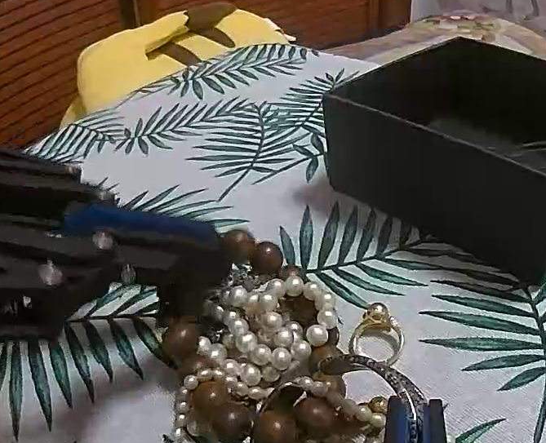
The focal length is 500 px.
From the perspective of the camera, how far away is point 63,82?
2.946 ft

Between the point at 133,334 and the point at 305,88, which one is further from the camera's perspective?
the point at 305,88

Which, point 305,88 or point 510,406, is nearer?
point 510,406

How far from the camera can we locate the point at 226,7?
0.79 m

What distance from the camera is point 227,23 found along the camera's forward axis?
77.2 centimetres

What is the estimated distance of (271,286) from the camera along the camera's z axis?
0.625ft

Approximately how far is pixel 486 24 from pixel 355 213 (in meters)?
1.31

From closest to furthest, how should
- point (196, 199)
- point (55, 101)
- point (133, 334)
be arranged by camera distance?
point (133, 334) → point (196, 199) → point (55, 101)

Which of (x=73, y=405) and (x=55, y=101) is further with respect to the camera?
(x=55, y=101)

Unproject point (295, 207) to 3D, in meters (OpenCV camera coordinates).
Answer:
(0.012, -0.007, 0.267)

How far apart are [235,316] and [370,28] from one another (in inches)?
53.49

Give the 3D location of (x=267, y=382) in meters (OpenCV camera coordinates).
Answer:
(-0.003, 0.054, 0.166)

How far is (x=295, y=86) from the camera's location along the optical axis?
1.313 feet

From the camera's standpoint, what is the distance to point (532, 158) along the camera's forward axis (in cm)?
27.4

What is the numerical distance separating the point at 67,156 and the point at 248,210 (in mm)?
190

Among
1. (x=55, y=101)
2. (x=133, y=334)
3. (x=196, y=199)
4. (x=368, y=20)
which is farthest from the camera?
(x=368, y=20)

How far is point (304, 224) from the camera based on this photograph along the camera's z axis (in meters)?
0.26

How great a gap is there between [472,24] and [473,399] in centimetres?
138.5

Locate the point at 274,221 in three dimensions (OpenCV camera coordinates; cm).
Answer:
(0.1, 0.0, 26.1)

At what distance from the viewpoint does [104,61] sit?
2.172 ft

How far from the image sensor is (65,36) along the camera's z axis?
34.00 inches

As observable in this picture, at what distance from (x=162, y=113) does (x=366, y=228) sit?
0.23 metres

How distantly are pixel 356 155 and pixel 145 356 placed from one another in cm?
13.6
